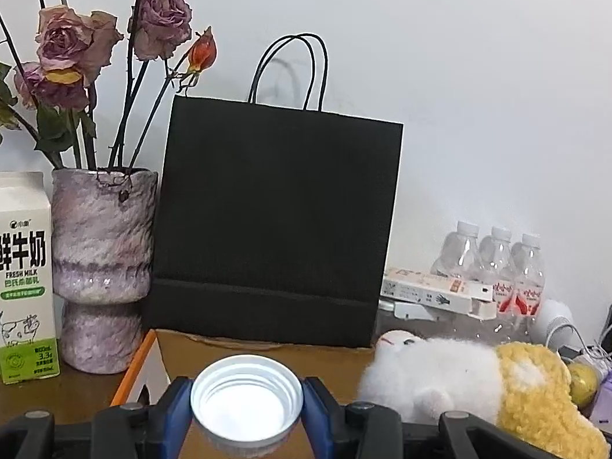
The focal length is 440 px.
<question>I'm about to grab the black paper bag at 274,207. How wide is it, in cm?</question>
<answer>24.6 cm.</answer>
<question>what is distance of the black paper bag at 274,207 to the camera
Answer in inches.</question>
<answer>17.6 in.</answer>
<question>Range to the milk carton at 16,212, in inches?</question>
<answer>15.6 in.</answer>
